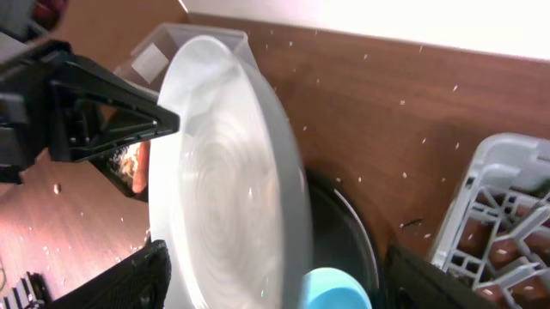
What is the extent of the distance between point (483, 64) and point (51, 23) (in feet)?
1.726

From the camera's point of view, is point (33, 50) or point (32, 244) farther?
point (32, 244)

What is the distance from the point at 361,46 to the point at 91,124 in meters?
0.492

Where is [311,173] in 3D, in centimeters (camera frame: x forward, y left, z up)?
(41.8, -5.8, -3.0)

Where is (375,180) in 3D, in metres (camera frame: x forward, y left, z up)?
(0.389, -0.143, -0.037)

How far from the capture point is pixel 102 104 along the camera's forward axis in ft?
0.614

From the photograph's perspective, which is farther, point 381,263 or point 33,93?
point 381,263

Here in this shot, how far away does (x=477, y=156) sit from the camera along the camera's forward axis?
260mm

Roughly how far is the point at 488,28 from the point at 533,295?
1.161ft

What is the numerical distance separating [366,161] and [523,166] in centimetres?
17.5

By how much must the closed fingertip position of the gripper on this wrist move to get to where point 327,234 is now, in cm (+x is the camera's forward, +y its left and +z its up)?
(27.5, -7.3, -7.2)

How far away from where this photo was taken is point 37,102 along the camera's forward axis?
162 millimetres

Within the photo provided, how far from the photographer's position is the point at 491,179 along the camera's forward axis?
30.5cm

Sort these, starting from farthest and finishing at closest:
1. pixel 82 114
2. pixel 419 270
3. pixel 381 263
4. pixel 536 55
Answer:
pixel 536 55 → pixel 381 263 → pixel 82 114 → pixel 419 270

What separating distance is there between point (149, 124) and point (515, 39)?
0.495 meters

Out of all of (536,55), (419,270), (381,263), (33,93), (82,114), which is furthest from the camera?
(536,55)

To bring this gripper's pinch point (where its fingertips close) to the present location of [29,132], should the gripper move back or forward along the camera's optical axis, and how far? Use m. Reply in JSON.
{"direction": "forward", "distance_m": 0.072}

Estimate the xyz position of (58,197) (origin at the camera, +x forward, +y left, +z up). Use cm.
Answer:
(64.1, 49.6, -10.2)

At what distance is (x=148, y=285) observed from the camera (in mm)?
80

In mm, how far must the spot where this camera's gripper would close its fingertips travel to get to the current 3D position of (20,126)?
168

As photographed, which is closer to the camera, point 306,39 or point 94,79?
point 94,79

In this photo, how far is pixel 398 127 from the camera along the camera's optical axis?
418mm

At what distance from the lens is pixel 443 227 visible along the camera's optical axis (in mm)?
249

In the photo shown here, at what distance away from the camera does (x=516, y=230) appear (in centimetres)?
27.2

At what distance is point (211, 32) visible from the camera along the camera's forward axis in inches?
23.38

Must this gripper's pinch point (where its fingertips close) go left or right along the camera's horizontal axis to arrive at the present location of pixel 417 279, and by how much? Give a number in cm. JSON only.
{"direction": "right", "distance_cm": 3.8}

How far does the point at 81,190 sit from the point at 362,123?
61.6cm
